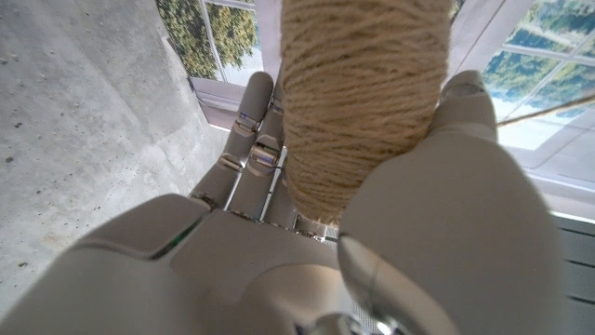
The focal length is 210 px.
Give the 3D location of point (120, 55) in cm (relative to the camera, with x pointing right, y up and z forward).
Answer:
(-43.4, 26.4, 49.6)

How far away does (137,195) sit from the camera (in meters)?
0.619

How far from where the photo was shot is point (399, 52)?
0.060 m

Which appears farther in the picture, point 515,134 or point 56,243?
point 515,134

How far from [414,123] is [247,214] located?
78 mm

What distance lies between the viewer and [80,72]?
0.427m

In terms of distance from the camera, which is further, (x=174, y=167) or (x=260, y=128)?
(x=174, y=167)

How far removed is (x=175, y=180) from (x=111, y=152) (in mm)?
261

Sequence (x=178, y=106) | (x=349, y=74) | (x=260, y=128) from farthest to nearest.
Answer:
1. (x=178, y=106)
2. (x=260, y=128)
3. (x=349, y=74)

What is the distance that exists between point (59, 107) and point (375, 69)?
608mm

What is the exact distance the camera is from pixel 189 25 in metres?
0.499

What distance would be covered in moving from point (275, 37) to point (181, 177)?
0.602 metres

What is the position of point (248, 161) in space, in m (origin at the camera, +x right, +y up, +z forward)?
(-0.027, 0.006, 0.107)

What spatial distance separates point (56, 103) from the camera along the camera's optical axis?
398 millimetres

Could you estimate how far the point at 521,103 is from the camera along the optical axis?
45.1 cm

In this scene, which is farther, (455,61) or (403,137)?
(455,61)

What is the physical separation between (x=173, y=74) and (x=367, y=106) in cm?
78.8

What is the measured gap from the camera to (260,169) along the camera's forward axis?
10.6cm

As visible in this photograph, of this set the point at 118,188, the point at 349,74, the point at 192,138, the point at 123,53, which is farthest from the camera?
the point at 192,138

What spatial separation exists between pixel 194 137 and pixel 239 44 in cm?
45.3

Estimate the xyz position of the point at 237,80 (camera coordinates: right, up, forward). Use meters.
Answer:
(-0.183, 0.250, 0.594)

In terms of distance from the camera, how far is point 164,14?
0.489 m

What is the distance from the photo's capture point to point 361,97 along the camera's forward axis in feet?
0.211
